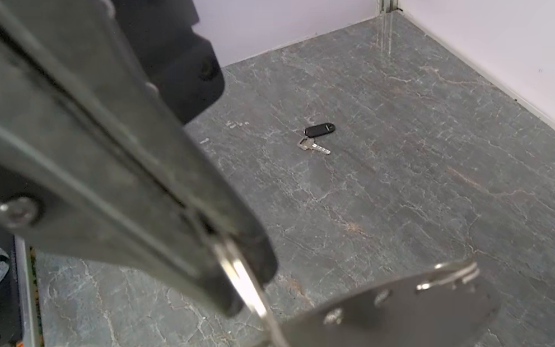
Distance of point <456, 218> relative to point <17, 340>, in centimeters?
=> 50.1 cm
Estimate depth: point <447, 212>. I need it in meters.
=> 0.453 m
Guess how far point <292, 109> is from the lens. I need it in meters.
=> 0.639 m
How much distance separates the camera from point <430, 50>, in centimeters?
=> 69.7 cm
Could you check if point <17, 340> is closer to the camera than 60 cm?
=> yes
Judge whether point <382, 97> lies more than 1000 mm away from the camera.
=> no
